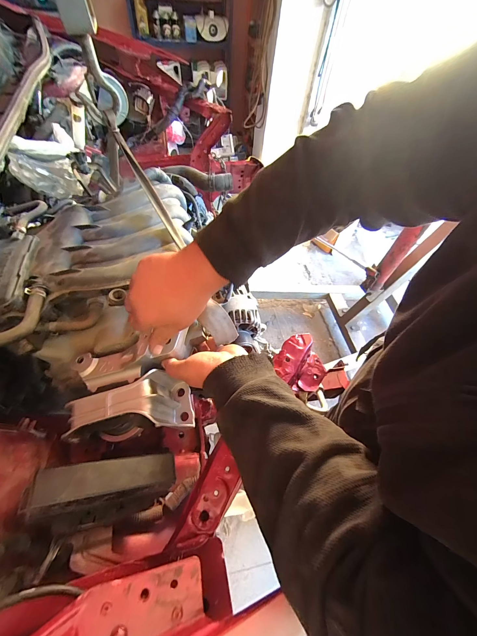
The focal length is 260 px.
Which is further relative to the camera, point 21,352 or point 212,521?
point 21,352

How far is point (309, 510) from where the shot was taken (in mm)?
233

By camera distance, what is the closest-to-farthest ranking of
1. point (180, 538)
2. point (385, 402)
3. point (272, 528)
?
point (385, 402) → point (272, 528) → point (180, 538)

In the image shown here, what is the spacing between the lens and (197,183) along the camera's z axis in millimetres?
705

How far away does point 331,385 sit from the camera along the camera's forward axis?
2.073ft

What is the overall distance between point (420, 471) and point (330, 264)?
1.924 metres

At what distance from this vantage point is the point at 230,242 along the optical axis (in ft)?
0.985

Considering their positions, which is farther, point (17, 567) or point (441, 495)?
point (17, 567)

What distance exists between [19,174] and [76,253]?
321 millimetres

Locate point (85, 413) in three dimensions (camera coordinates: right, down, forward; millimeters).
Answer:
(-222, 139, 373)

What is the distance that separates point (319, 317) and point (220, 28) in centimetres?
231.0

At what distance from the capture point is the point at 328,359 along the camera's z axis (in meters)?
1.514

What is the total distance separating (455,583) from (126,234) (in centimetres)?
55.0

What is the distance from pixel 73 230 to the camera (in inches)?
17.32

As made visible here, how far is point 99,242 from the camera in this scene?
43.9cm

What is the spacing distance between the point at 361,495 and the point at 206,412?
37.5 cm

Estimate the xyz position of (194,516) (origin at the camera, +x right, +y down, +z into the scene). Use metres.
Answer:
(-0.054, 0.244, 0.315)

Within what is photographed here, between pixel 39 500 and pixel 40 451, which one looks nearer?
pixel 39 500

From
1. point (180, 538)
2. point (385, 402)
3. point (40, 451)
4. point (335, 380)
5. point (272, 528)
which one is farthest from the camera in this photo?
point (335, 380)

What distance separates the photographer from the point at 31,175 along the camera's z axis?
559mm

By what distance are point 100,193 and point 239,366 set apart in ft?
1.621

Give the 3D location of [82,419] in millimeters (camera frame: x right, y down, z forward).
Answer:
(-225, 146, 369)

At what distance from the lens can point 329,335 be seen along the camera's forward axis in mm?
1623
